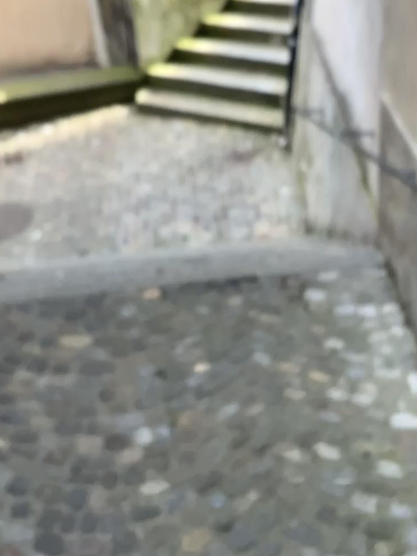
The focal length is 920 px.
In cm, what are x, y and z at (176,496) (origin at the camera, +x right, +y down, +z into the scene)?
(-10, 70, 305)

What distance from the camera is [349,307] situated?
3876 millimetres

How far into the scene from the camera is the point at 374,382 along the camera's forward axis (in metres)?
3.44

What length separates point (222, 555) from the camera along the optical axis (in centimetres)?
284

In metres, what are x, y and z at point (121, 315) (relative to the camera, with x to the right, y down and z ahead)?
(-0.37, 0.16, 3.95)

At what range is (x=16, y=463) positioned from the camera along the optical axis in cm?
323

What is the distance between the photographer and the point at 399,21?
3494 mm

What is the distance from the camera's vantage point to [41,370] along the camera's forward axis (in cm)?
367

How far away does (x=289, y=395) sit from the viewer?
135 inches

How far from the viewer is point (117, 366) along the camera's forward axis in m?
3.66

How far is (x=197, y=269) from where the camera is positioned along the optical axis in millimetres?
4194
